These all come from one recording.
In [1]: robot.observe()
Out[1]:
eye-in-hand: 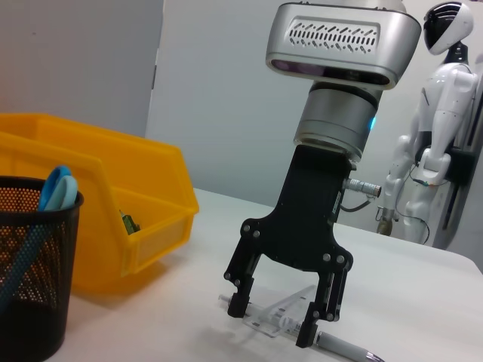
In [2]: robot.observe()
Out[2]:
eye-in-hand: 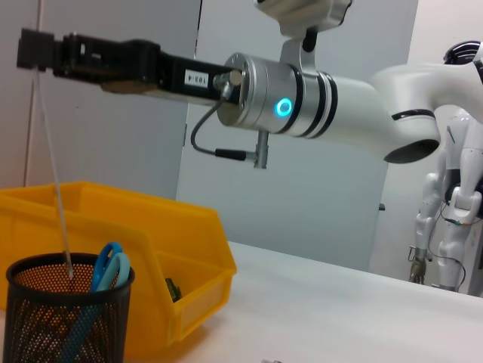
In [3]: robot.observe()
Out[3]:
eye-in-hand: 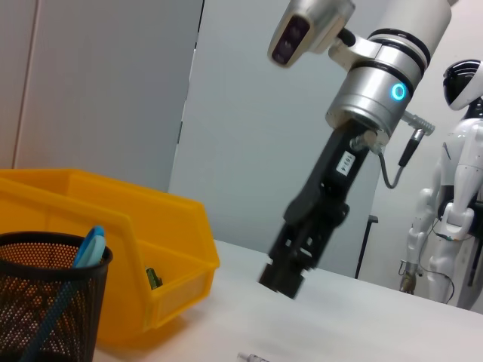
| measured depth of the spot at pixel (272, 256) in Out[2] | 79cm |
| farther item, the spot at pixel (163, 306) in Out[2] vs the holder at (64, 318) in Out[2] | the spot at pixel (163, 306) in Out[2] |
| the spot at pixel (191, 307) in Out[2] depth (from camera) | 41cm |
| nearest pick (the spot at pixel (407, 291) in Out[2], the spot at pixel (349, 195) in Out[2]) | the spot at pixel (407, 291) in Out[2] |
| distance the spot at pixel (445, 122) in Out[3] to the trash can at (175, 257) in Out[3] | 234cm |
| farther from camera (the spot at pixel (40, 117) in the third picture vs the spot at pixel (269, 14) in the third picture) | the spot at pixel (269, 14) in the third picture |
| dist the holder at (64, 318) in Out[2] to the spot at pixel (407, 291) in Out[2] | 57cm |
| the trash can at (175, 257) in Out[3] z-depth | 51cm |
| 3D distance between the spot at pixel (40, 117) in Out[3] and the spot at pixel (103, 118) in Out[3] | 12cm |
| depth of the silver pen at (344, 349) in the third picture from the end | 37cm |
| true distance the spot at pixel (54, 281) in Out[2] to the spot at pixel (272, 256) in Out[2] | 49cm |
